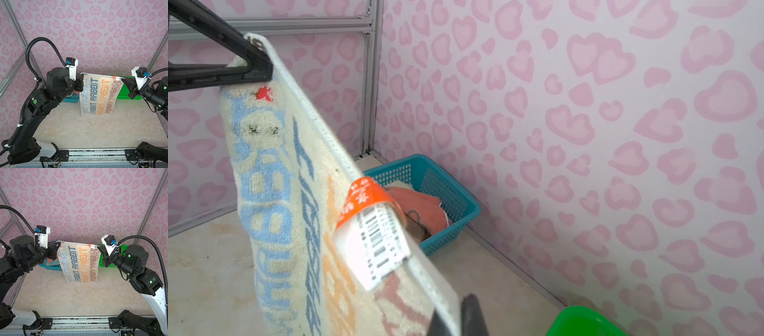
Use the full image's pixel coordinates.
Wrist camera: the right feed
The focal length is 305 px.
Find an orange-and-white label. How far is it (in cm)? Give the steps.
Location: (374, 230)
Edges: (340, 255), (397, 205)
Size in the image = sqrt((397 - 340)**2 + (255 - 205)**2) = 76 px
Real size ~ 2.9 cm
Distance from the camera = focal length * real size / size in the image = 305 * 2.9 / 76 = 11.6 cm
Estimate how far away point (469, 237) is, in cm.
80.9
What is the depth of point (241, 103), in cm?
21.1
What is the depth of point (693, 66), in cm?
47.2
